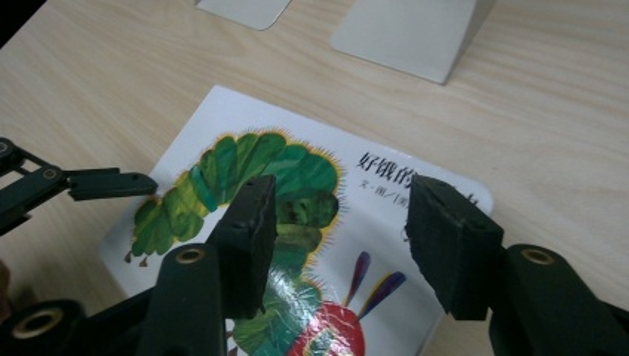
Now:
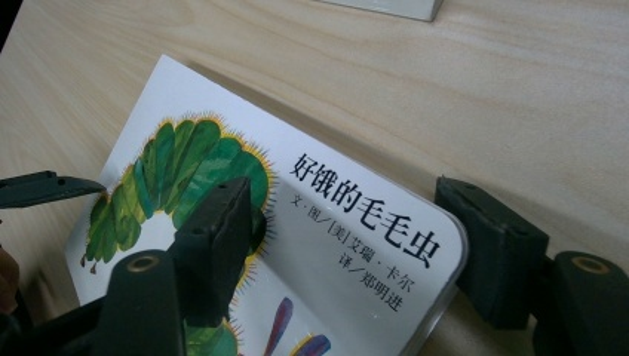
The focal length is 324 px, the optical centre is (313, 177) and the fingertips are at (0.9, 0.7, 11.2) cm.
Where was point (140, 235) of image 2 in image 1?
[202, 226]
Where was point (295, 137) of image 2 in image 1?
[358, 141]
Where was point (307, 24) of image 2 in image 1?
[349, 72]
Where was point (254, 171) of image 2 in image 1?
[322, 167]
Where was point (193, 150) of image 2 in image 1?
[258, 155]
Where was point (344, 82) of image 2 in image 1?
[378, 115]
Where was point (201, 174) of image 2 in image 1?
[269, 172]
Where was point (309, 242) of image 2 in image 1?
[378, 211]
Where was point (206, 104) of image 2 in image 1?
[269, 121]
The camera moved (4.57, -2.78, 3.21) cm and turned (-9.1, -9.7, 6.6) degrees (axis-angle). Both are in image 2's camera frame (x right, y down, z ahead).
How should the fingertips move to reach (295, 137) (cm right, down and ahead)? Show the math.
In image 1: (358, 141)
Lens distortion: small
With the camera's turn undone = (358, 141) rotated by (9.1, 9.7, -6.6) degrees = (410, 76)
Shift in x = 410 - 295 = 115 px
Pixels from centre = 410 - 313 = 97 px
Depth = (focal length * move right - pixels from centre * move ahead) / shift = (324 * 4.57 - 97 * 3.21) / 115 = (1480.68 - 311.37) / 115 = 1169.31 / 115 = 10.2 cm
Right of the camera = (x - centre x) * depth / focal length = (295 - 313) * 10.2 / 324 = -0.6 cm
Down from the camera = (y - centre y) * depth / focal length = (137 - 177) * 10.2 / 324 = -1.3 cm
Offset = (right, down, depth) - fingertips = (-0.6, -1.3, 10.2) - (0.9, 0.7, 11.2) = (-1.5, -2.0, -1.0) cm
Between the fingers? no
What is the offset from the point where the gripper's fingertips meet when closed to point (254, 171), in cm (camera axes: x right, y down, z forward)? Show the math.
In image 1: (322, 167)
Lens distortion: small
With the camera's turn undone = (322, 167) rotated by (9.1, 9.7, -6.6) degrees = (374, 110)
Shift in x = 374 - 254 = 120 px
Pixels from centre = 374 - 313 = 61 px
Depth = (focal length * move right - pixels from centre * move ahead) / shift = (324 * 4.57 - 61 * 3.21) / 120 = (1480.68 - 195.81) / 120 = 1284.87 / 120 = 10.7 cm
Right of the camera = (x - centre x) * depth / focal length = (254 - 313) * 10.7 / 324 = -1.9 cm
Down from the camera = (y - centre y) * depth / focal length = (171 - 177) * 10.7 / 324 = -0.2 cm
Offset = (right, down, depth) - fingertips = (-1.9, -0.2, 10.7) - (0.9, 0.7, 11.2) = (-2.8, -0.9, -0.5) cm
Between the fingers? maybe
